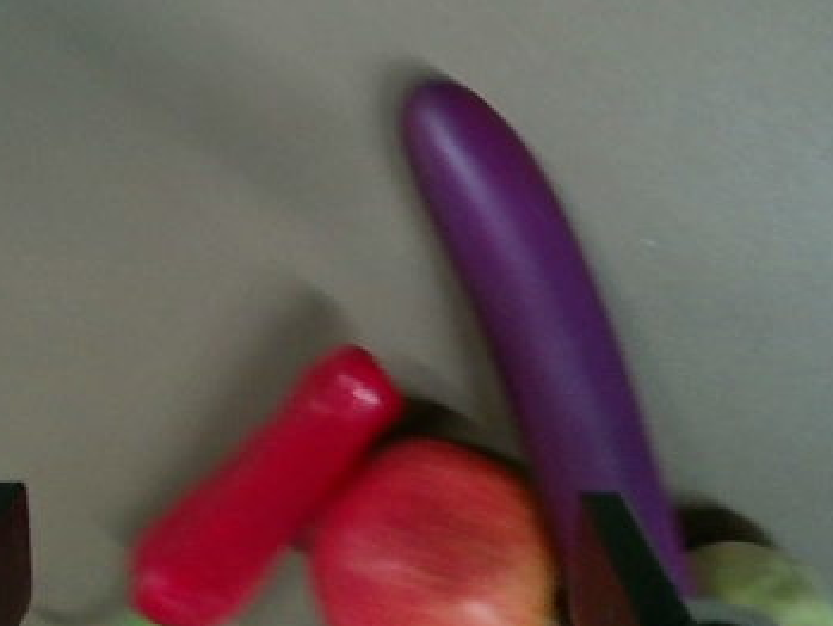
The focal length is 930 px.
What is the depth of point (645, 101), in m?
0.298
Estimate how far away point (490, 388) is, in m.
0.321
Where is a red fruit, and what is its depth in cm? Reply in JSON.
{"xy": [430, 555], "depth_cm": 26.8}
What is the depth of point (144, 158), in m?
0.316
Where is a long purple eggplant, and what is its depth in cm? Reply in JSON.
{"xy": [504, 230], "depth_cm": 26.7}
